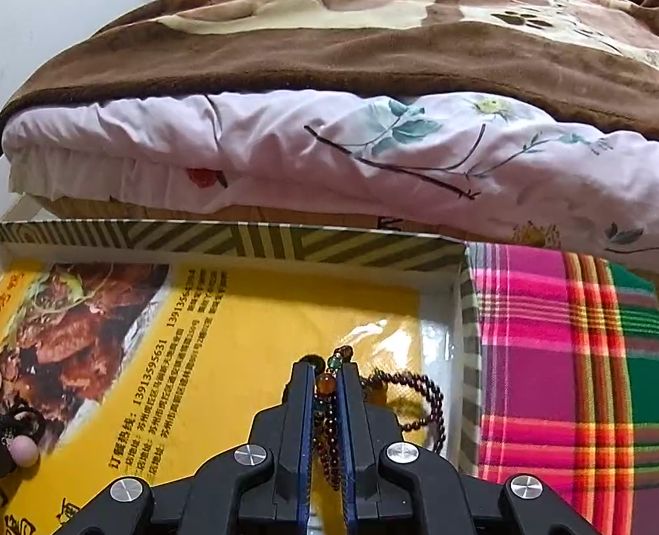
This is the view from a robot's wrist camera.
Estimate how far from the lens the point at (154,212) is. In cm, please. 57.1 cm.
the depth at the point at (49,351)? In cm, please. 17.9 cm.
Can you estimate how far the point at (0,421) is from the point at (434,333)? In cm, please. 21.1 cm.
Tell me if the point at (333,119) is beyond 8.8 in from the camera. Yes.
